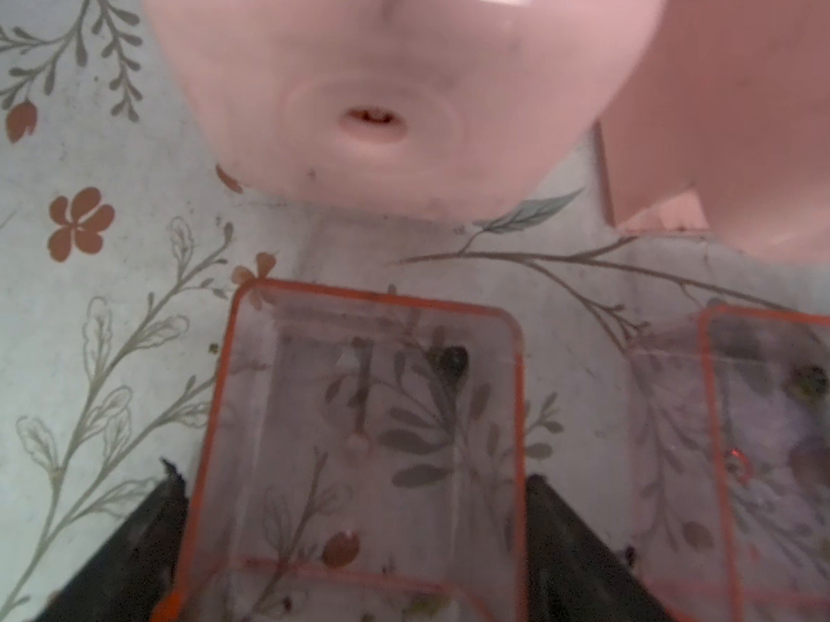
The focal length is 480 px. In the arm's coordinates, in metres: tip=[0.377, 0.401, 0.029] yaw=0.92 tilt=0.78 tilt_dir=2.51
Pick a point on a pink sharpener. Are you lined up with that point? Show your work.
Pink sharpener: at (385, 10)
Spot straight below the gripper: (356, 508)
Gap right in the image ≈ 0.003 m
Gap up in the image ≈ 0.052 m
Image right, in the arm's axes = (cos(yaw), sin(yaw)) = (cos(0.92), sin(0.92)) = (0.606, 0.796)
Image up, in the arm's axes = (-sin(yaw), cos(yaw)) = (-0.796, 0.606)
Move = gap right × image right + gap up × image up = 0.003 × (0.606, 0.796) + 0.052 × (-0.796, 0.606) = (-0.040, 0.034) m
Goal = tip + move = (0.377, 0.401) + (-0.040, 0.034) = (0.337, 0.435) m
Length of the move = √((-0.040)² + 0.034²) = 0.052 m
Lined up (within 0.02 m)? 0.052 ≥ 0.02, so no
